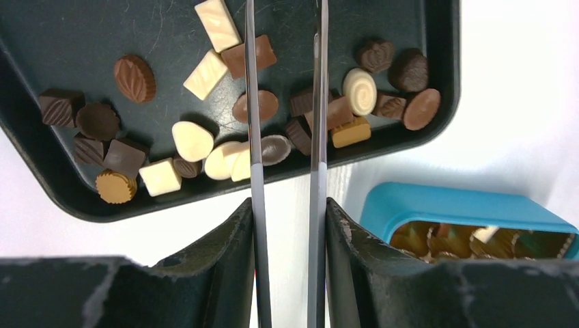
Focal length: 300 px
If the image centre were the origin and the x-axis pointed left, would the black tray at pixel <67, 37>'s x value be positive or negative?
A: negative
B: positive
B
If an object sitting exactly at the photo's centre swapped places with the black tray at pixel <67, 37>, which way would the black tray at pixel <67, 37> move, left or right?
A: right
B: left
A
